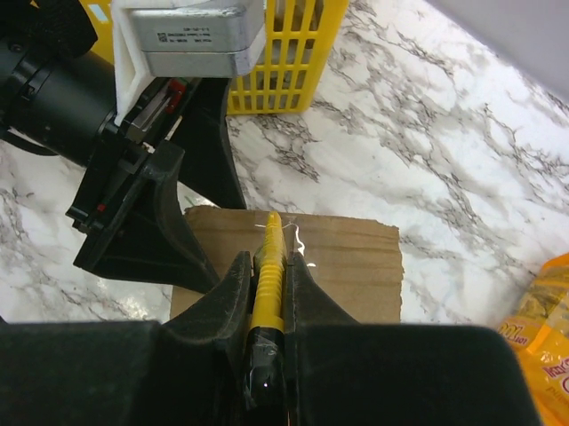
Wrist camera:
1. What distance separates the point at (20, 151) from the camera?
About 45.2cm from the camera.
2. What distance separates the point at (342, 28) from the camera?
About 50.8cm from the camera.
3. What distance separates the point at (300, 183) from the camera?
About 44.7cm from the camera.
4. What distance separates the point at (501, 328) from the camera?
About 37.9cm from the camera.
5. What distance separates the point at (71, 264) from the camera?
About 41.7cm from the camera.
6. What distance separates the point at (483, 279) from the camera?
About 42.0cm from the camera.
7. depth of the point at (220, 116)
About 22.5cm.
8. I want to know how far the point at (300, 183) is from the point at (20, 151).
Roughly 36.9cm.
